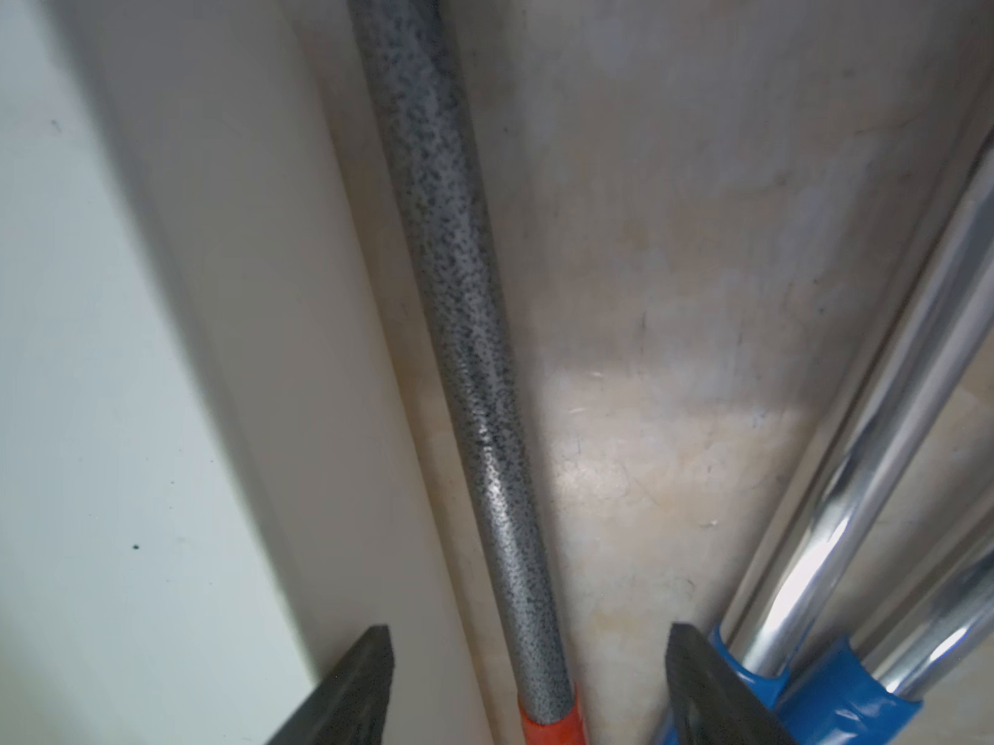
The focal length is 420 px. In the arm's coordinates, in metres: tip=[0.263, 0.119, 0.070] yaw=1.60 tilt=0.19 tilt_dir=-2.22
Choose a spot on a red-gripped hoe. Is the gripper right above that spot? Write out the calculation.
Red-gripped hoe: pixel (461, 321)
Going straight down, the gripper lands at: (559, 483)
Gap right in the image ≈ -0.023 m
Gap up in the image ≈ 0.059 m
Image right, in the arm's axes = (cos(yaw), sin(yaw)) = (cos(1.60), sin(1.60)) = (-0.029, 1.000)
Image up, in the arm's axes = (-sin(yaw), cos(yaw)) = (-1.000, -0.029)
Move = gap right × image right + gap up × image up = -0.023 × (-0.029, 1.000) + 0.059 × (-1.000, -0.029) = (-0.058, -0.025) m
Target = tip + move = (0.263, 0.119) + (-0.058, -0.025) = (0.205, 0.094) m
Distance to move = √((-0.058)² + (-0.025)²) = 0.063 m
Lined up (within 0.02 m)? 0.063 ≥ 0.02, so no
